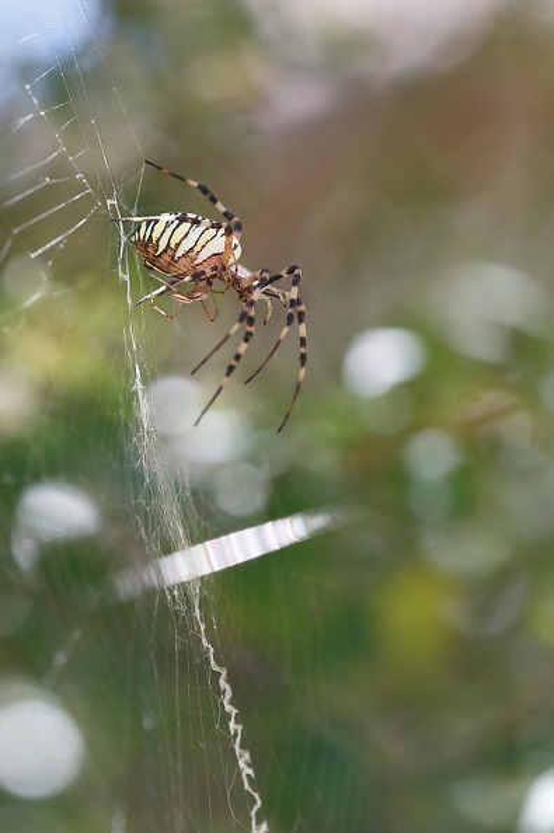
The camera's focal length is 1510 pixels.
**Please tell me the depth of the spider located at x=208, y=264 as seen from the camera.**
It's about 150 mm away.

